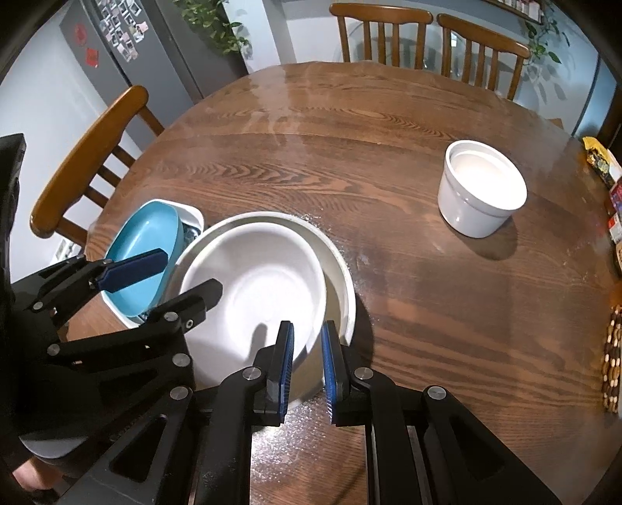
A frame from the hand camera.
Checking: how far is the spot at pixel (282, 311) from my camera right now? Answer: 16.3 cm
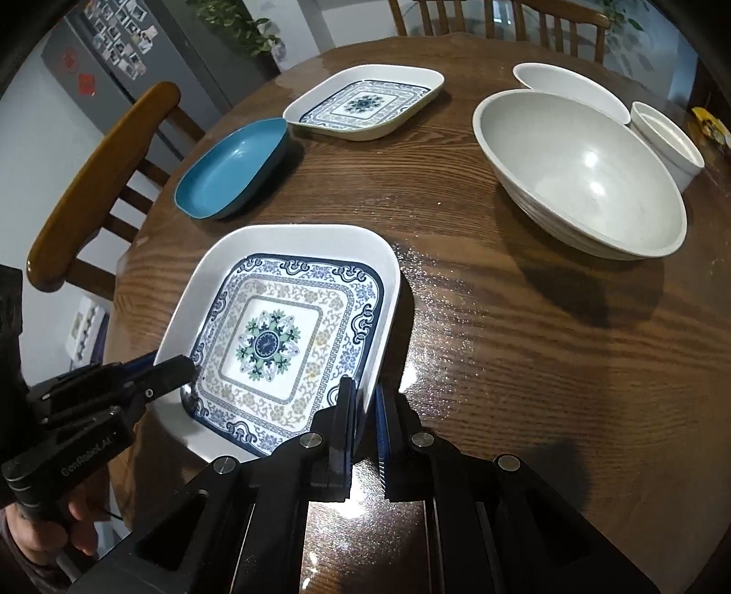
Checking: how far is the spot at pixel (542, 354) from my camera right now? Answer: 12.3 cm
